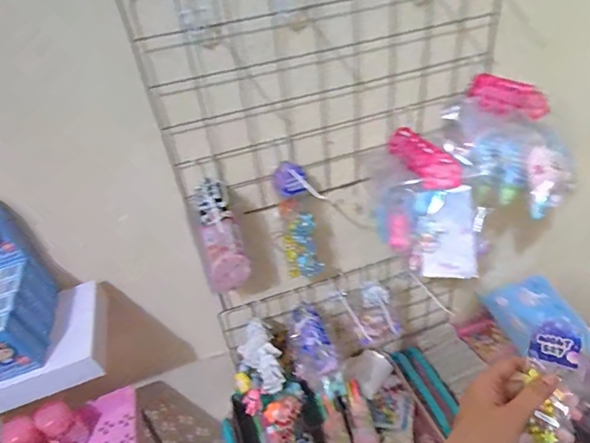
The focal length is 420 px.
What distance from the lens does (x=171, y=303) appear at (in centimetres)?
77.5

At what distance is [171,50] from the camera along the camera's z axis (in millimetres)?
516

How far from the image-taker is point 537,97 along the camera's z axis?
56.3 centimetres

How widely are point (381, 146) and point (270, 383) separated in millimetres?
428

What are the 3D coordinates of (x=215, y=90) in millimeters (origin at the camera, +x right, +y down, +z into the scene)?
(-106, -173, 560)

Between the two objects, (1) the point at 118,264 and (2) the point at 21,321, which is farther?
(1) the point at 118,264

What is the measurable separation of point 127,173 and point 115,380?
0.460 meters

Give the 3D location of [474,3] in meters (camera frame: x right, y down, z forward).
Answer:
(0.259, -0.314, 0.612)

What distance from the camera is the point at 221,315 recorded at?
2.579ft

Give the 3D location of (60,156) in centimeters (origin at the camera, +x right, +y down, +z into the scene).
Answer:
(-21.0, -5.8, 37.8)

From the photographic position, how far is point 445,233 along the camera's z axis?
598 millimetres

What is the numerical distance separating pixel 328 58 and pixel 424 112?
0.658 ft

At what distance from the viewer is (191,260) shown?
75.4 cm

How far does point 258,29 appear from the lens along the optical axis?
533 millimetres

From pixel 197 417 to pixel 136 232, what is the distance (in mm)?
488

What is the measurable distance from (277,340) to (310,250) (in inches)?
8.74

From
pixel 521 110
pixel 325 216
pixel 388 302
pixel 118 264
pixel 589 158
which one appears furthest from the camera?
pixel 589 158

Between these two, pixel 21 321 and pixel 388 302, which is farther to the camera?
pixel 388 302

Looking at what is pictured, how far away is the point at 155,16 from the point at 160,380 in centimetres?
63.7

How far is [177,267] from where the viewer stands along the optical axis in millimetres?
744

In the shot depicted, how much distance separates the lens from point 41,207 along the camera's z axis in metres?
0.449

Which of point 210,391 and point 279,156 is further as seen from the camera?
point 210,391

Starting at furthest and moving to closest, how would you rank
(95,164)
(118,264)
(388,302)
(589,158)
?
(589,158), (388,302), (118,264), (95,164)
